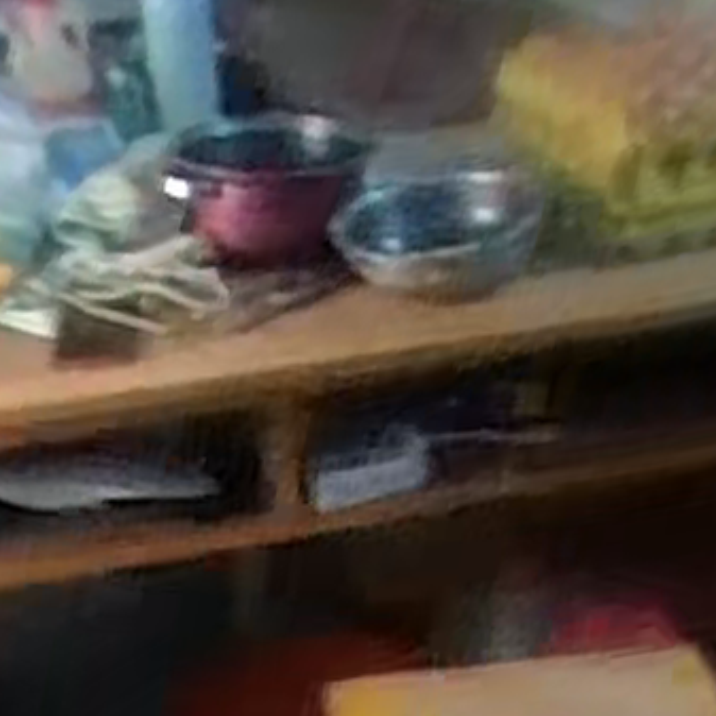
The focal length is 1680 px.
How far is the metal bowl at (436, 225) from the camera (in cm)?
167.6
